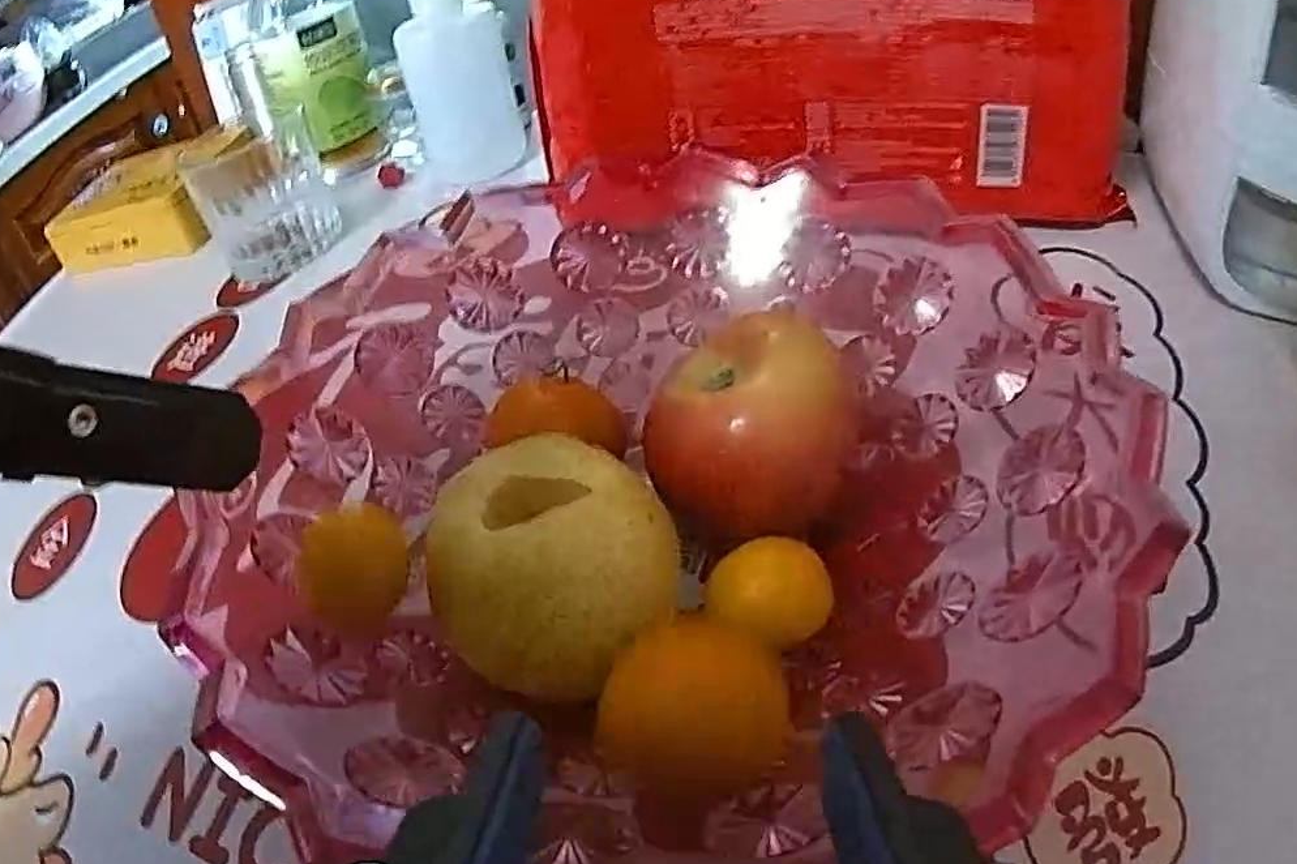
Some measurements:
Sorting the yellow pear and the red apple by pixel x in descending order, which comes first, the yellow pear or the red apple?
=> The red apple
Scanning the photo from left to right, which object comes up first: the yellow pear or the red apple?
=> The yellow pear
